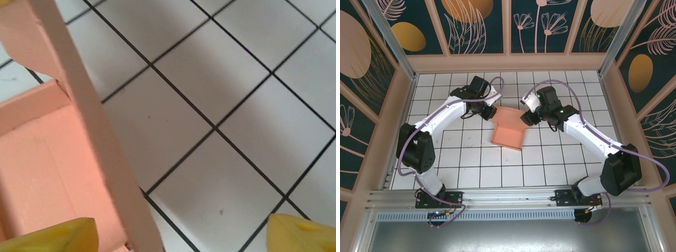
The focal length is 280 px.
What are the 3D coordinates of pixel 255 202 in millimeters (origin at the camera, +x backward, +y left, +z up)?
(-270, -87, -76)

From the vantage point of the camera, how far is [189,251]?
25.1cm

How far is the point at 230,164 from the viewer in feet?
0.918

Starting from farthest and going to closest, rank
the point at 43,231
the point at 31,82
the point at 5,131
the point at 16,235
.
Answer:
the point at 31,82 → the point at 5,131 → the point at 16,235 → the point at 43,231

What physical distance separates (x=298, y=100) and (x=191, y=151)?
0.458 feet

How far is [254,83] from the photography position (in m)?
0.313

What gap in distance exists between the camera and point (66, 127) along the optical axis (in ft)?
0.901

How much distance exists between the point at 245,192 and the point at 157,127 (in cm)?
11.0

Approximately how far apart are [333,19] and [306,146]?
7.24 inches

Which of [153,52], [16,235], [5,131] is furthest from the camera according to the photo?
[153,52]

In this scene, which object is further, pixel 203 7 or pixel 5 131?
pixel 203 7

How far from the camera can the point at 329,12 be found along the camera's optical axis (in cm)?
35.6

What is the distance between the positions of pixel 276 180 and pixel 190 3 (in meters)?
0.231

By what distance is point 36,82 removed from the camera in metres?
0.288

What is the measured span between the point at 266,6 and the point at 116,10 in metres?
0.188

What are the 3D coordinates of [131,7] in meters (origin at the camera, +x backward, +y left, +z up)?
(-0.329, 0.044, 0.141)

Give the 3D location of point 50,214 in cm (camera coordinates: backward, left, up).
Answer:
(-24.8, 10.5, -8.0)

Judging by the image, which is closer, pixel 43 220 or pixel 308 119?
pixel 43 220

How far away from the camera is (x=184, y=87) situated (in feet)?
0.993

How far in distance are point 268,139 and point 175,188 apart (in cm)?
11.4

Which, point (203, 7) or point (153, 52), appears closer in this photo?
point (153, 52)

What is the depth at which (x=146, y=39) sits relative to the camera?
0.317 m

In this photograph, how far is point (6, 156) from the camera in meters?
0.261
